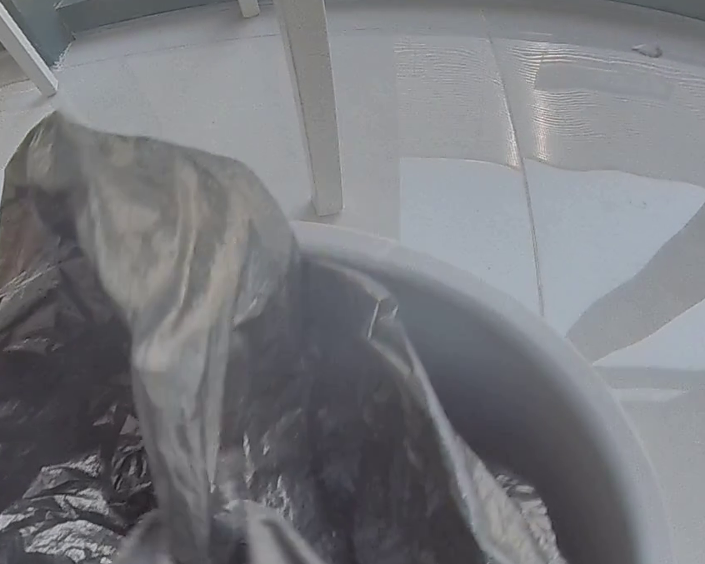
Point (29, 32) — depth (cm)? Around 47.4 cm.
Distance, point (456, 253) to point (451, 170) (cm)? Estimated: 9.0 cm.
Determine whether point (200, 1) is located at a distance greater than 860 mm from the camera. Nope.
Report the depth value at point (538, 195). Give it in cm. It's roughly 42.1 cm from the lens.
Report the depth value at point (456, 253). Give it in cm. About 40.0 cm from the camera.
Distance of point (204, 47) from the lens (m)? About 0.532 m.
